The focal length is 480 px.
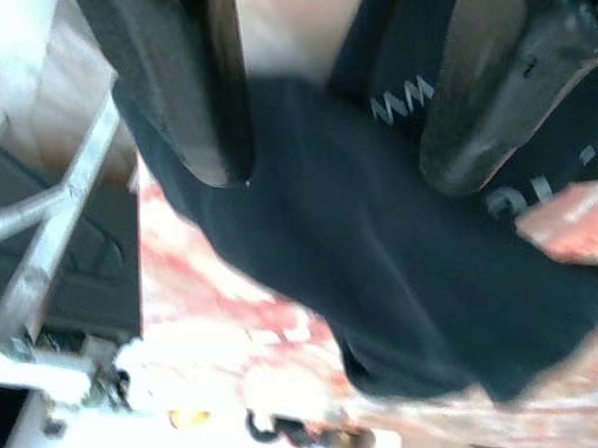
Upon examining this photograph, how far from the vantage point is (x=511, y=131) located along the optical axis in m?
0.070

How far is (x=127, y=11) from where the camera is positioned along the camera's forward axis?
55 mm

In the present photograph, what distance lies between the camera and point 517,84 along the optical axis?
0.197ft

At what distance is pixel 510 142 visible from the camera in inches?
2.88

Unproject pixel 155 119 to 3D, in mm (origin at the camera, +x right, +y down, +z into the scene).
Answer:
(-21, -16, 72)

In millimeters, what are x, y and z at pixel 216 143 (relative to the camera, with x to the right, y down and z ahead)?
(-13, -13, 79)

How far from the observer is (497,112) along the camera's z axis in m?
0.066

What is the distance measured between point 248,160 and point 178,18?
0.043 metres

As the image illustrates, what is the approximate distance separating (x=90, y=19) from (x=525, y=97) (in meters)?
0.056

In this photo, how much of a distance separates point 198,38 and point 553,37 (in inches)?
1.67

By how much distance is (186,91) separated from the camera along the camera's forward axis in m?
0.065

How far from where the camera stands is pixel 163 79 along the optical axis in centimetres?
6.2

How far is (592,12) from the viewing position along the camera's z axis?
0.051 meters

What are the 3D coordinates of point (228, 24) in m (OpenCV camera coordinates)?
(-0.010, -0.029, 0.068)

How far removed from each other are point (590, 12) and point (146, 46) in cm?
5.2

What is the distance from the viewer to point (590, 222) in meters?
0.266

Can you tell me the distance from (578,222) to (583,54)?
0.249 meters
